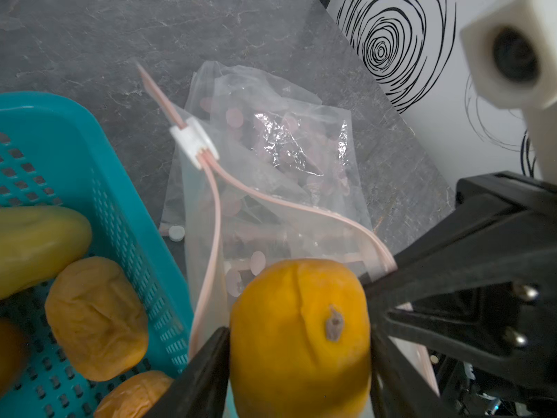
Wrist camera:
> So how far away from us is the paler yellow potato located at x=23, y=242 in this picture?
160 millimeters
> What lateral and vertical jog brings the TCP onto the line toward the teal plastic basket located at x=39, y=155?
left 196 millimeters, up 43 millimeters
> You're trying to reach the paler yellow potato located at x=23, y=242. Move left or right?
left
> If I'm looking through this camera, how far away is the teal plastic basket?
178 millimeters
